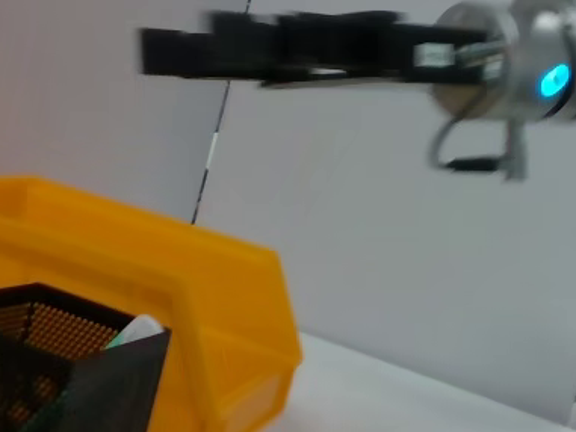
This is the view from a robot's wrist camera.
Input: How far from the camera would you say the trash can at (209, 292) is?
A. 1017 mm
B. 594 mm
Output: B
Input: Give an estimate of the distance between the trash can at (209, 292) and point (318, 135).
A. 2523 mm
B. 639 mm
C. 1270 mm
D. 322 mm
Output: D
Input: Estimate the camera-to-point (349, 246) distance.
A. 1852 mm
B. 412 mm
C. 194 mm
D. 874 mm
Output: D
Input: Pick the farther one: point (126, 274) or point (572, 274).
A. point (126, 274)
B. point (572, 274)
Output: B
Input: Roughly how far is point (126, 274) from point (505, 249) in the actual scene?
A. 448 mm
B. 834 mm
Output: A
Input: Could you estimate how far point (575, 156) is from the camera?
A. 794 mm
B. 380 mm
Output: A
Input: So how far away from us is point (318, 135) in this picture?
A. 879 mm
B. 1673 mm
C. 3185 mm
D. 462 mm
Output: A
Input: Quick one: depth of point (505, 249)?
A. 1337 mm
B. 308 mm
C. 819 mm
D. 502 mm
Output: C
